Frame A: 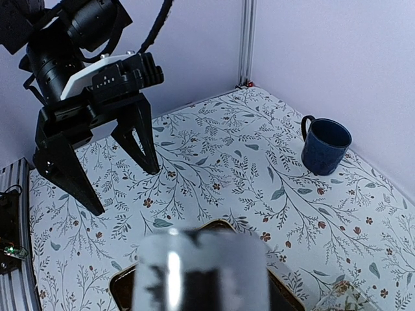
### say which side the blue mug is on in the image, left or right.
right

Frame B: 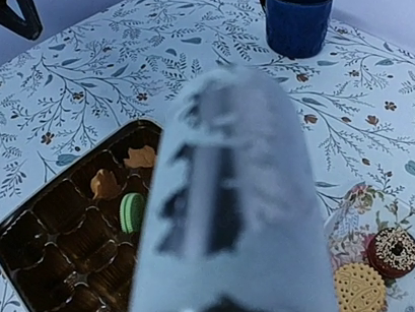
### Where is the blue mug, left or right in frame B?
right

